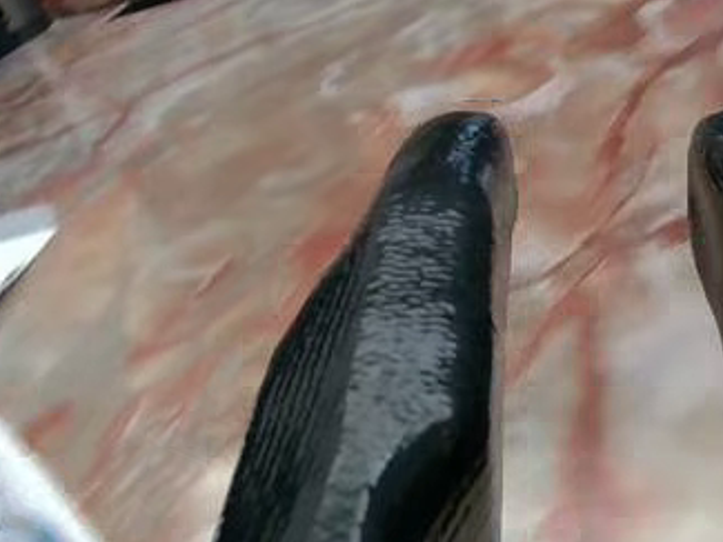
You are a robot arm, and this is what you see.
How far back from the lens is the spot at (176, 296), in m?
0.403 meters
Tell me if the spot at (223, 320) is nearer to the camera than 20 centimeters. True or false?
false
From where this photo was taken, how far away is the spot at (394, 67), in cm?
53.7 centimeters
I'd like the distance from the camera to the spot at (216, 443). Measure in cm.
30.8 centimeters
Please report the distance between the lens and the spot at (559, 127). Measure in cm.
39.2 centimeters
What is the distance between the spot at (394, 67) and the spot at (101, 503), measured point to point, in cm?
31.9 centimeters
